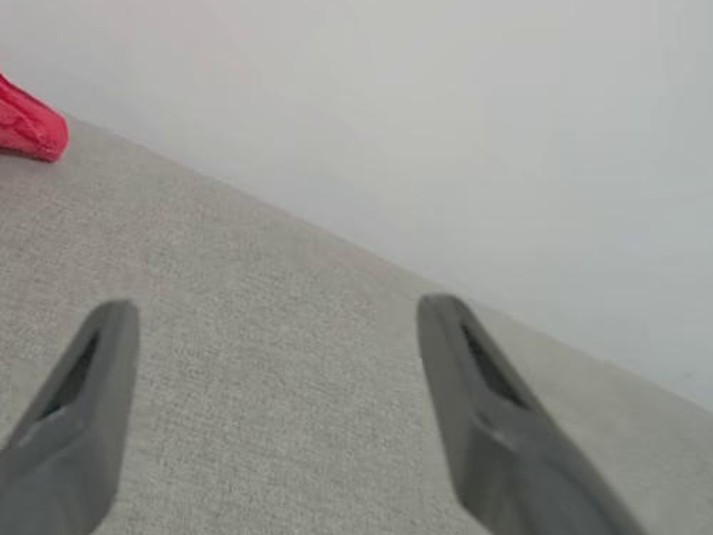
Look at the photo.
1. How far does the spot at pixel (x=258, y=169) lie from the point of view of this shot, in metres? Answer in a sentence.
The estimated depth of the spot at pixel (x=258, y=169) from the camera is 0.642 m.
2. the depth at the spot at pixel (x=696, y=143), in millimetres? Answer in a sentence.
The range from the camera to the spot at pixel (x=696, y=143) is 668 mm.
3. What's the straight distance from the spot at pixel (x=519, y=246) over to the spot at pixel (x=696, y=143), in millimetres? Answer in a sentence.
The distance separating the spot at pixel (x=519, y=246) and the spot at pixel (x=696, y=143) is roughly 180 mm.
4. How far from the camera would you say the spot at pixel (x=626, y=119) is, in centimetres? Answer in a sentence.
Measured from the camera, the spot at pixel (x=626, y=119) is 64.9 cm away.
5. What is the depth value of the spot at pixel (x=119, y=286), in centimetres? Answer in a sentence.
The spot at pixel (x=119, y=286) is at a depth of 31.0 cm.
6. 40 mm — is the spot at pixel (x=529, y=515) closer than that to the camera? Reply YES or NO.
NO
